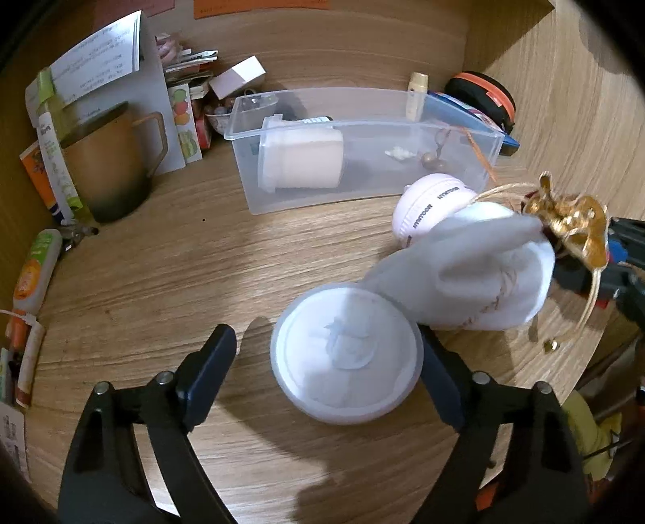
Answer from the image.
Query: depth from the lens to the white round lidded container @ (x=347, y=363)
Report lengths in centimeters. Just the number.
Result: 9.3
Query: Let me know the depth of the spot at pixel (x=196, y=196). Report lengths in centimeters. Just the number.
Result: 22.0
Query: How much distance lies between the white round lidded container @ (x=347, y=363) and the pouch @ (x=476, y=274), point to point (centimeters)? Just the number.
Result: 6.0
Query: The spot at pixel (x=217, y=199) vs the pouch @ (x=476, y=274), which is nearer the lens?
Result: pouch @ (x=476, y=274)
